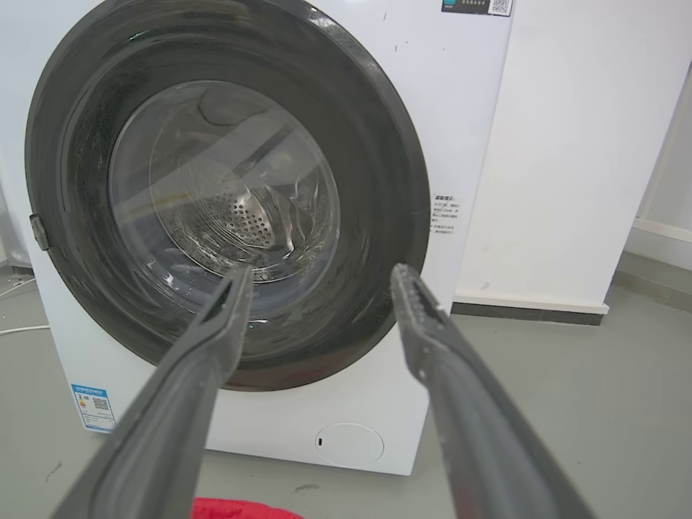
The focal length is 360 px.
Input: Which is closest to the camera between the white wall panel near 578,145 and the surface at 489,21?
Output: The surface at 489,21.
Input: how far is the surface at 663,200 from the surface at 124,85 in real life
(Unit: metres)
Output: 1.528 m.
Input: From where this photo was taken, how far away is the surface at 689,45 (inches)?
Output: 32.6 in.
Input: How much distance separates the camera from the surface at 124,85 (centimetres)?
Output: 37.1 cm.
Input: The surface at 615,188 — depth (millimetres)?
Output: 978 mm.
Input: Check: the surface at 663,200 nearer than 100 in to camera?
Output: Yes.
